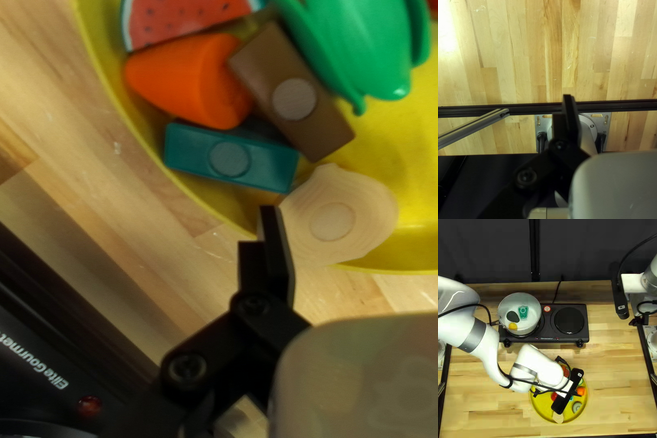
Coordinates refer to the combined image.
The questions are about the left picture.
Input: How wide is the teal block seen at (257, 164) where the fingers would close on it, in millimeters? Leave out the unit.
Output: 21
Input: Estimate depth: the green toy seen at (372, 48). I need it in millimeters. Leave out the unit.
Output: 137
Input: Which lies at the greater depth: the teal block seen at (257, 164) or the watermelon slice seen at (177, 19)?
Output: teal block
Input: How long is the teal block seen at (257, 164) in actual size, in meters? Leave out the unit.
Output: 0.051
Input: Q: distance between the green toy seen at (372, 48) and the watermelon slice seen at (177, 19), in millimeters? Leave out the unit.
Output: 64
